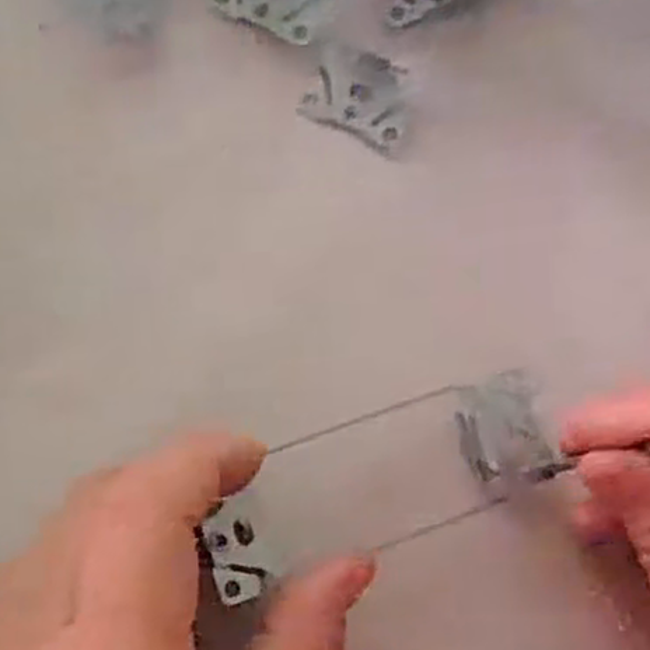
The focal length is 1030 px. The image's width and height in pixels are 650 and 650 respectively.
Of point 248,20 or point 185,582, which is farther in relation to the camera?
point 248,20

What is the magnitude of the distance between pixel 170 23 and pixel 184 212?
0.056 metres

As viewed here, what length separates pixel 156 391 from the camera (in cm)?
28.8

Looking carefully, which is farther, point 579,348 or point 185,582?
point 579,348

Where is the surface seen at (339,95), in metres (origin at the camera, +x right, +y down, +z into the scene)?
(0.004, -0.066, 0.313)

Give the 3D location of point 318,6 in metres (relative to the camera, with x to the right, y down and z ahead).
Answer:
(-0.002, -0.091, 0.312)

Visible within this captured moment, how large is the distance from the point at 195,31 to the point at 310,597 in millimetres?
167

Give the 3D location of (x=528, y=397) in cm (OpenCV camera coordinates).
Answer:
(5.9, 2.2, 30.3)

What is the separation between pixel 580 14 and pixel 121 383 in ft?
0.598

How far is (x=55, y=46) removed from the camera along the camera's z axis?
0.298 m

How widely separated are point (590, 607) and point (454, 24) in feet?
0.575

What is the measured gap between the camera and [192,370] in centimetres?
29.0

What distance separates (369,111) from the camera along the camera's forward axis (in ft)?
1.031

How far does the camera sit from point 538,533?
0.299 meters

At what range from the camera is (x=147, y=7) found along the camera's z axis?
309mm

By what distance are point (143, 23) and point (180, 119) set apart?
2.9 centimetres

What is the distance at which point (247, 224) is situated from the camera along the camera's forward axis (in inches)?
11.96

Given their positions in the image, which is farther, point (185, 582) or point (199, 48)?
point (199, 48)

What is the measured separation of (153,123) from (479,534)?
0.502ft

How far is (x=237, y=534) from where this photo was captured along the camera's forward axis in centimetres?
26.0

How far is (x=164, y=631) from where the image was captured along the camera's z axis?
0.215 metres
